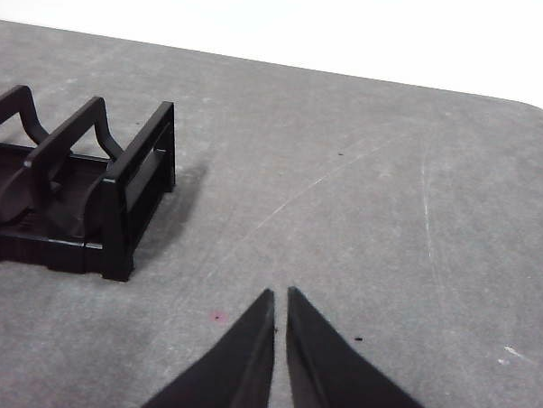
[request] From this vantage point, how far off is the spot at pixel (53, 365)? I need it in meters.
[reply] 0.217 meters
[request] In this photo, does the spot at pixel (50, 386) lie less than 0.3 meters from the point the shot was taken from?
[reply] Yes
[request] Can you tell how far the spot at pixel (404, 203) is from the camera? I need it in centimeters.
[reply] 38.8 centimeters
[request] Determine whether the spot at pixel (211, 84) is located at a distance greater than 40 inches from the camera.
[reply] No
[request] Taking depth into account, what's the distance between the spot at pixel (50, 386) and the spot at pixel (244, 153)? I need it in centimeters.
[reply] 27.8 centimeters
